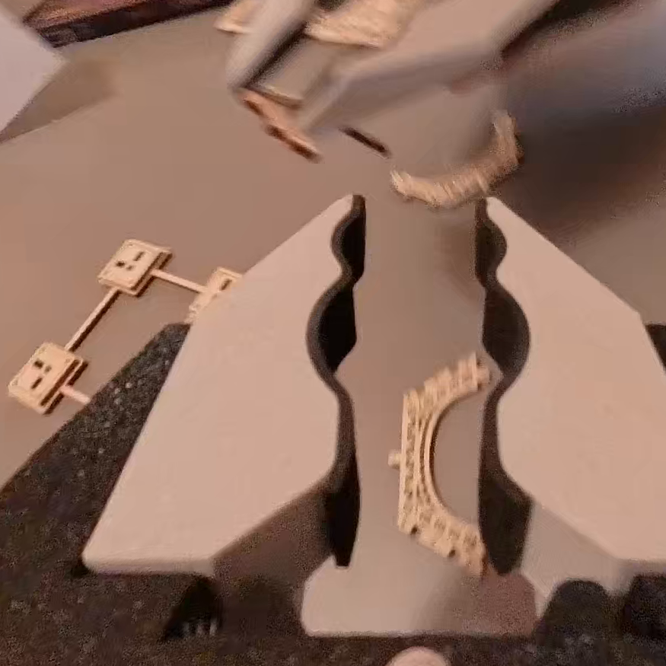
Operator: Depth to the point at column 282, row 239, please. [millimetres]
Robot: 278
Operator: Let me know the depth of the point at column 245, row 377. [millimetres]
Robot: 90
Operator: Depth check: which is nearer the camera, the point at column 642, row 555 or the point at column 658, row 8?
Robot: point at column 642, row 555
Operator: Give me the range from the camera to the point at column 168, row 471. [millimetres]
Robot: 78
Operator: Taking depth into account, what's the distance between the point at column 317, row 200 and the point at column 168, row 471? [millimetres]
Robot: 219
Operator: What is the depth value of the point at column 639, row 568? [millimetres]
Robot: 62
